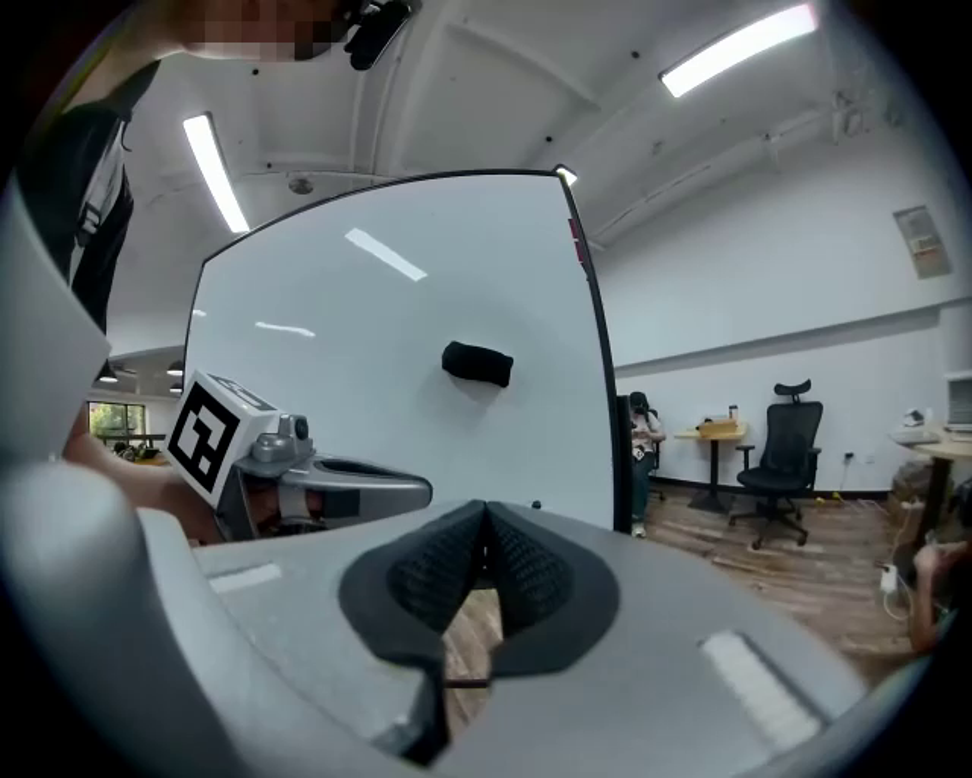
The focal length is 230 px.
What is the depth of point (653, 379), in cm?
226.5
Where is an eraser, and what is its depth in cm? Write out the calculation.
Location: (477, 365)
Endpoints: (442, 355), (511, 372)
Size in pixels = √((511 - 442)² + (372 - 355)²) = 71 px
Physical size ≈ 12.0 cm
Depth = focal length × physical size / size in pixels = 230 × 12.0 / 71 = 38.9 cm
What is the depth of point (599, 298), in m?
0.43
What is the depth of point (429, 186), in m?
0.45
